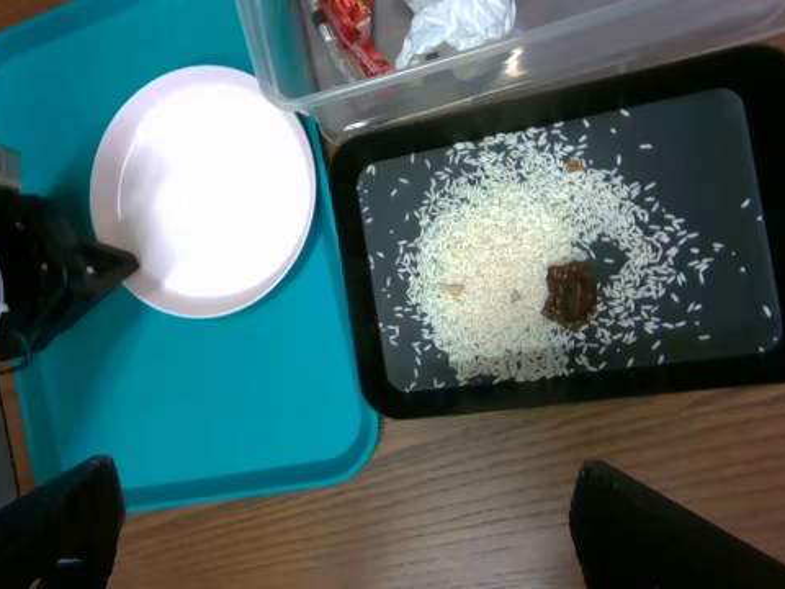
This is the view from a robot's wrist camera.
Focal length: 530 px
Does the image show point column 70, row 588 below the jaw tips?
yes
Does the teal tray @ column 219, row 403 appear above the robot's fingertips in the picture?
yes
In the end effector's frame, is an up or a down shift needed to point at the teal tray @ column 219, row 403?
down
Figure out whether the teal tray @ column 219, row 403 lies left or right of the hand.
left
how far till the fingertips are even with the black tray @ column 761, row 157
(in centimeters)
about 25.1 centimeters
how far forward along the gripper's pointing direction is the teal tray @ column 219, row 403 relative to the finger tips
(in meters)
about 0.269 meters
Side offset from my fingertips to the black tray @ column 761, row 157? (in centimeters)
24.9 centimeters right
